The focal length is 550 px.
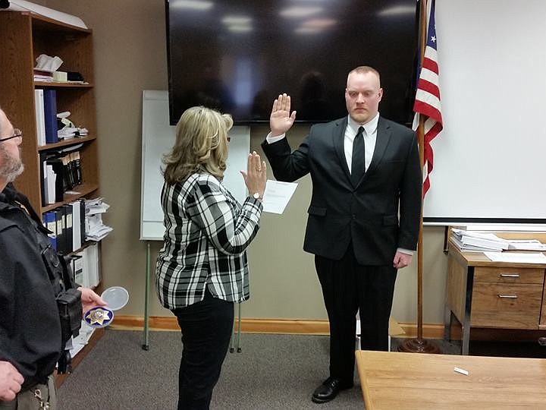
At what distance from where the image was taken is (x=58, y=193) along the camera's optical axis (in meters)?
2.94

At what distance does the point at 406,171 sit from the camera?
8.36ft

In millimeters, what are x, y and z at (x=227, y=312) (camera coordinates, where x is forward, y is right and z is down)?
(2054, -169, 402)

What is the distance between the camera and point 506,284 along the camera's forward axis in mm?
2990

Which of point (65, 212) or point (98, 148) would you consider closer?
point (65, 212)

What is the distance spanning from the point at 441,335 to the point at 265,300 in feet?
3.85

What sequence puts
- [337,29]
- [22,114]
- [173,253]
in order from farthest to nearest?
[337,29] > [22,114] > [173,253]

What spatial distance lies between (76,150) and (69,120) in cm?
19

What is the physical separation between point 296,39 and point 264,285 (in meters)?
1.55

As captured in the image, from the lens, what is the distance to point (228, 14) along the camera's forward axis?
3.12 metres

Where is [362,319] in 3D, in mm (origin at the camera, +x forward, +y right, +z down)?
(2687, 441, 560)

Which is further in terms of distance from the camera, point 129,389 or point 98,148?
point 98,148

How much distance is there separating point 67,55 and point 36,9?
641mm

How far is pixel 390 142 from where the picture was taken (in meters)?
2.52

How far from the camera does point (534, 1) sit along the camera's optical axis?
319 centimetres

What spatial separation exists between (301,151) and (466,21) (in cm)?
141

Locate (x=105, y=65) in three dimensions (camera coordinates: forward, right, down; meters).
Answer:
(3.39, -1.03, -0.86)

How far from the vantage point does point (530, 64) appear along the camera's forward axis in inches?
128

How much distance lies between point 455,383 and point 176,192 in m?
1.09

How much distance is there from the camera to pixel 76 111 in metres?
3.35

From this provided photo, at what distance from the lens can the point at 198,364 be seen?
2.06 m

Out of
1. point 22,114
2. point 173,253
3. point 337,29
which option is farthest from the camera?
point 337,29

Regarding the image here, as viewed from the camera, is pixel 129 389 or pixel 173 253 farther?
pixel 129 389
